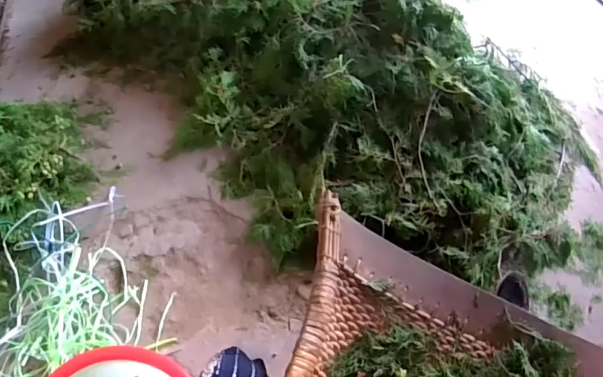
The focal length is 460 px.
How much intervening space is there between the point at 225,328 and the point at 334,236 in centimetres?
49.2

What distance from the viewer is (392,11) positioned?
3.884 ft

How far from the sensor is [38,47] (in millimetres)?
1576

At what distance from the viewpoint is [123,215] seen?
1082 millimetres

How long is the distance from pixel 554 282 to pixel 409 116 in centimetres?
54.3

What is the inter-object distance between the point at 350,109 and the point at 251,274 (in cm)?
46.5

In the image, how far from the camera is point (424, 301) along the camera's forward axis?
546mm

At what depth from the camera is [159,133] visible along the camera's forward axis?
1247 millimetres

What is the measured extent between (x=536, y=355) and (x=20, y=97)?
5.352 feet

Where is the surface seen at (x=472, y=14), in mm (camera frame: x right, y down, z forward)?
(716, -695, 1646)

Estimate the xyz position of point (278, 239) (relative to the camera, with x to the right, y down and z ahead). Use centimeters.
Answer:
(-5.1, 11.3, 102.3)

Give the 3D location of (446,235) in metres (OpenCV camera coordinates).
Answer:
(0.338, 0.094, 1.015)

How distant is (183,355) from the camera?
867 millimetres

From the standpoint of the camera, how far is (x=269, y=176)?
109.3 cm

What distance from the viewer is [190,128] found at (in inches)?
47.29

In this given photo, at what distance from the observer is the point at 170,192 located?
1139mm

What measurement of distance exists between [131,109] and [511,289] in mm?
1148

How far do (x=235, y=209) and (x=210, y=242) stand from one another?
0.336ft
